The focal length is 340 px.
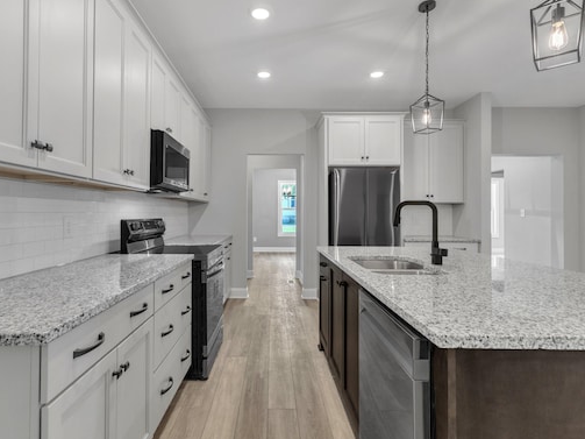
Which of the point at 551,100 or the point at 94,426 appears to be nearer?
the point at 94,426

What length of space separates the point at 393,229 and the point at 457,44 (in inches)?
81.1

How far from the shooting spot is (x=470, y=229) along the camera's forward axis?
4631 millimetres

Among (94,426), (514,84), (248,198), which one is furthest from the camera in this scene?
(248,198)

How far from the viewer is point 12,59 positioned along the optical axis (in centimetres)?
108

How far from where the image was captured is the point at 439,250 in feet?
6.54

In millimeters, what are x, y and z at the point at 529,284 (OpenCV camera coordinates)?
(920, 251, 1419)

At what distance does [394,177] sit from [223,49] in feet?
8.23

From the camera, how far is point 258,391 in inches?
92.2

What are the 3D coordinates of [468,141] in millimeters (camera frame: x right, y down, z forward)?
(2321, -1046, 4730)

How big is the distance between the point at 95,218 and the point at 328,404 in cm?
196

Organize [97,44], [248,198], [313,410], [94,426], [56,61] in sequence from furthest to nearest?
[248,198], [313,410], [97,44], [56,61], [94,426]

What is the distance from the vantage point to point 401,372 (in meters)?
1.03

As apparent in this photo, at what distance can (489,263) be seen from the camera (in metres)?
2.03

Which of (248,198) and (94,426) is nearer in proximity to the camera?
(94,426)

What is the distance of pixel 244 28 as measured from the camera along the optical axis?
2712mm

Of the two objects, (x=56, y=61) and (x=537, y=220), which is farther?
(x=537, y=220)

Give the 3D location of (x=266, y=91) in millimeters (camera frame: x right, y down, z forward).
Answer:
(-322, -1566, 4140)

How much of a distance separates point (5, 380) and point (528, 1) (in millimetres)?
3512

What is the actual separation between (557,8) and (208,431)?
2.63 metres

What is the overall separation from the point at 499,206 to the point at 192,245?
8.63m

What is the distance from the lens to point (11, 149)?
43.1 inches

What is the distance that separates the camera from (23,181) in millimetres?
1579
